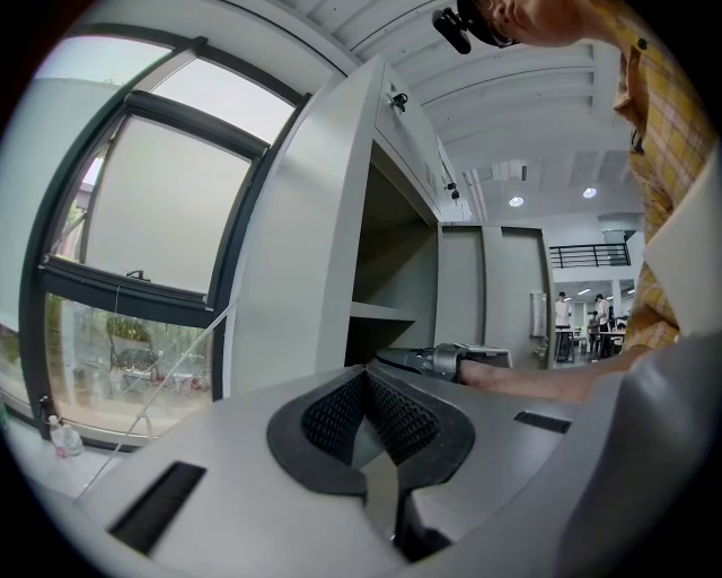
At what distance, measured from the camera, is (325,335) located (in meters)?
0.128

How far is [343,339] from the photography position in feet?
0.460

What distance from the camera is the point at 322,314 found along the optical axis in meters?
0.127

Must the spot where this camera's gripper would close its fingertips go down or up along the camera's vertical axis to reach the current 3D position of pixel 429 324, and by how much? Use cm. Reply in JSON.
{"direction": "down", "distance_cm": 2.8}

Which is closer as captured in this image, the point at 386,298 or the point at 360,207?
the point at 360,207

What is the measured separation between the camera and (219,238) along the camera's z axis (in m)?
0.617

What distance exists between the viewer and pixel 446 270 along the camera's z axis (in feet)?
1.153

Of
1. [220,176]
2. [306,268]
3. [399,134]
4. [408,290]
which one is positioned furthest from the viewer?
[220,176]

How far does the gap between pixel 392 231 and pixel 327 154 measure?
0.310 meters

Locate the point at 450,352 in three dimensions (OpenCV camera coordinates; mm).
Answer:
(104, 77, 180)

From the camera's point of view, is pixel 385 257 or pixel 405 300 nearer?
pixel 405 300

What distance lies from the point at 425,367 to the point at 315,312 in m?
0.152

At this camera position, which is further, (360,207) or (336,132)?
(336,132)

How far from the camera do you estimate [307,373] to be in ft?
0.407

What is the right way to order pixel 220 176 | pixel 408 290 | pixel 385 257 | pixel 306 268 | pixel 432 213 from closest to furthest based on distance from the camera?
1. pixel 306 268
2. pixel 432 213
3. pixel 408 290
4. pixel 385 257
5. pixel 220 176

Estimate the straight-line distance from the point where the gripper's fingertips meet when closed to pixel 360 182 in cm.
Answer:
17.2

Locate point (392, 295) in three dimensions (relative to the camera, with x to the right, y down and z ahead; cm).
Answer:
(7.7, 1.9, 43.6)

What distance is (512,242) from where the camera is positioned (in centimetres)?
29.9

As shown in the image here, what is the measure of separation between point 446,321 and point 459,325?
30 millimetres

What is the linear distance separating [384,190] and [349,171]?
0.166 m

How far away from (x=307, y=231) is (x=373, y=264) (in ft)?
1.108

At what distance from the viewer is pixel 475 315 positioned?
12.16 inches

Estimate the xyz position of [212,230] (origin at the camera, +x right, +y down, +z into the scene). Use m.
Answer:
(-0.669, -0.255, 0.598)

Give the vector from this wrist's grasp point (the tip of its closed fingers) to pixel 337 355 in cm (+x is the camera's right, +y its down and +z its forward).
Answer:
(-2.8, 0.3, 2.5)

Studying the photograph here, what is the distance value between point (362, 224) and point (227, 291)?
0.589m

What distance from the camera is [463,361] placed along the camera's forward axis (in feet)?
0.565

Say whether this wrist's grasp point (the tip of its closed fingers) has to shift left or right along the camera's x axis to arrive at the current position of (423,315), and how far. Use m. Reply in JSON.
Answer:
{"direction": "right", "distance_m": 0.131}
